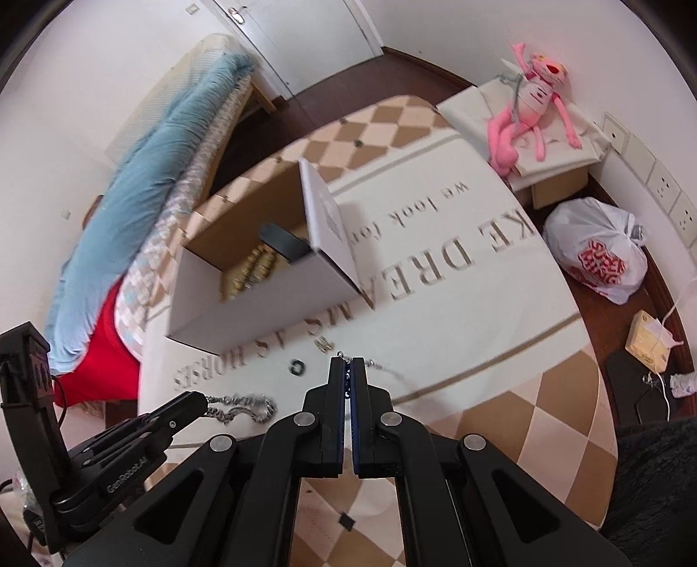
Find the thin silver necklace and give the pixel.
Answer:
[370, 363]

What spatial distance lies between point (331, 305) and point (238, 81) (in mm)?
1772

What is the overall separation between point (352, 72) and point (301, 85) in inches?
18.07

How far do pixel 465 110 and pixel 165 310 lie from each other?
88.9 centimetres

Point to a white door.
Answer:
(301, 39)

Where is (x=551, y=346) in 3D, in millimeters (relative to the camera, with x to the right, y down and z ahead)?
(139, 34, 142)

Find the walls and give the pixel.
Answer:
[435,26]

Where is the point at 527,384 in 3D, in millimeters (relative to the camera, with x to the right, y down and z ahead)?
(119, 58, 141)

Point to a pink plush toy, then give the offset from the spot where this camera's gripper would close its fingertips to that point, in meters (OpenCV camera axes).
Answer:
(527, 109), offset (0.469, -0.522, 0.317)

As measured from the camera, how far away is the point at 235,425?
227 millimetres

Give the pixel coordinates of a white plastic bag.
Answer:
(597, 253)

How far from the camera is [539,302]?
0.157 metres

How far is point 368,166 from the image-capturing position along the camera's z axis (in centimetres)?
28.7

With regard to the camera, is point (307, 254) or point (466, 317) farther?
point (307, 254)

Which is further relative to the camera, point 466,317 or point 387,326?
point 387,326

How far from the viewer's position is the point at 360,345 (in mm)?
207

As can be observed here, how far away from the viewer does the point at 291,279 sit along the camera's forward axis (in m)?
0.183

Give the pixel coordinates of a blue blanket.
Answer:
(174, 144)

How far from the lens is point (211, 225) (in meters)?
0.263

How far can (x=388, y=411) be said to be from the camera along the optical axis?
8.7cm

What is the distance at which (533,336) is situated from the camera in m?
0.151

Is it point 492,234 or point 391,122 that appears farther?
point 391,122

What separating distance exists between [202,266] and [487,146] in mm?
668
